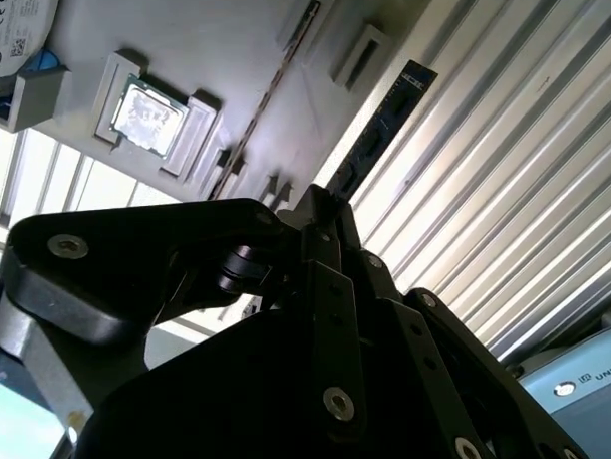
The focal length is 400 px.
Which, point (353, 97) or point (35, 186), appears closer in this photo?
point (353, 97)

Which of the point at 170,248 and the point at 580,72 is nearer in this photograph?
the point at 170,248

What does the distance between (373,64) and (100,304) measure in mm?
206

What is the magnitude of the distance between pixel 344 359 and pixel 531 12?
24.3 centimetres

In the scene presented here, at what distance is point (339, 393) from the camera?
0.212ft

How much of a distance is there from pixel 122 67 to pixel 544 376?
1.227ft

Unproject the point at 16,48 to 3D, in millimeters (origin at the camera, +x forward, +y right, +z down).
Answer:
(199, -146, -91)

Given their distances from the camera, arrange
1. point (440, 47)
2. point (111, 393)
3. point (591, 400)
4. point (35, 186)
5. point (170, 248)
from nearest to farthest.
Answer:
point (111, 393) → point (170, 248) → point (440, 47) → point (35, 186) → point (591, 400)

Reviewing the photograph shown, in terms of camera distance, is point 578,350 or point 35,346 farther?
point 578,350

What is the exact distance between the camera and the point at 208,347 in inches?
2.92

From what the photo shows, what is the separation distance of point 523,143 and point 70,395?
28.0 cm

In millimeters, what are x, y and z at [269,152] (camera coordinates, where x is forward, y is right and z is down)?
(257, -23, -50)

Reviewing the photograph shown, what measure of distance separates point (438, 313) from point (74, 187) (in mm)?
266

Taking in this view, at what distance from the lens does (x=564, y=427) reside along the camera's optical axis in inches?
13.75

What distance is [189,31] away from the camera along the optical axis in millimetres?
222

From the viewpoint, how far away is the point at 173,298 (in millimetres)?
92

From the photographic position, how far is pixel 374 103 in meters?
0.248

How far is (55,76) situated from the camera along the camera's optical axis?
22.5 centimetres

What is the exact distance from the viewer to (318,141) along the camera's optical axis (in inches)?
10.01

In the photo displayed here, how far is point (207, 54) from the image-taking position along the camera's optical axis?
22.8cm

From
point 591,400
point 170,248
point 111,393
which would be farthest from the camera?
point 591,400

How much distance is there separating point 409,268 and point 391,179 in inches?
3.09

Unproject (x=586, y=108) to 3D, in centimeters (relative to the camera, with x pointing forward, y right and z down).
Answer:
(24.7, 17.9, -7.7)
